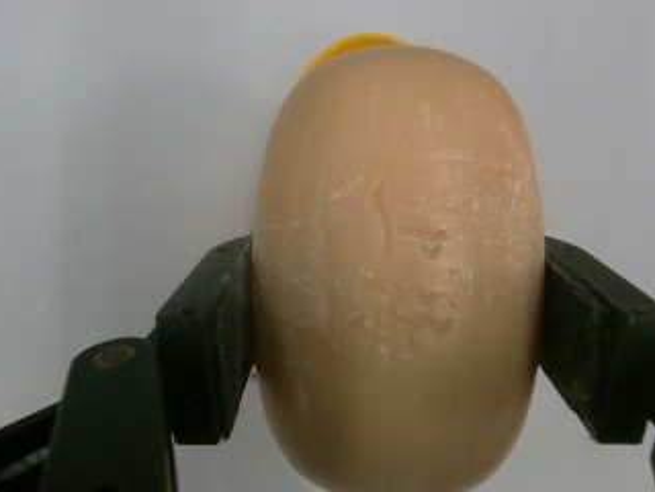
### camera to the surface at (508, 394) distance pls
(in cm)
Approx. 7.8 cm

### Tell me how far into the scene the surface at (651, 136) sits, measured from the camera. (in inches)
Approx. 8.0 in

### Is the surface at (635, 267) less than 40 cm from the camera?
Yep

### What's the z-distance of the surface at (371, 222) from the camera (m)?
Approx. 0.073 m

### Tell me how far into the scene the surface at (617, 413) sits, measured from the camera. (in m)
Approx. 0.067 m

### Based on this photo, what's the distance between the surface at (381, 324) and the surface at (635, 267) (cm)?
Approx. 18.0 cm

